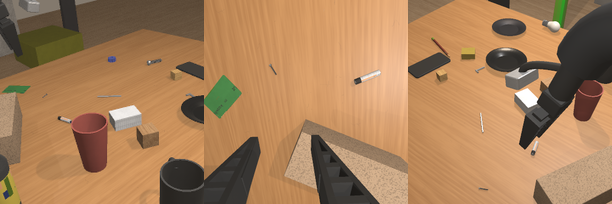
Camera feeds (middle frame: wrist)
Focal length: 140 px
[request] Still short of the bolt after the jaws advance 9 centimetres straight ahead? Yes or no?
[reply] yes
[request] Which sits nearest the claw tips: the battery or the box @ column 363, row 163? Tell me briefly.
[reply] Closest is the box.
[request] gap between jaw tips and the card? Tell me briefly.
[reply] Something like 26.5 centimetres.
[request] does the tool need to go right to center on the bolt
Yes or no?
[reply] no
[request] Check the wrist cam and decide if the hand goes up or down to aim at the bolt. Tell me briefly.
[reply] I'd say up.
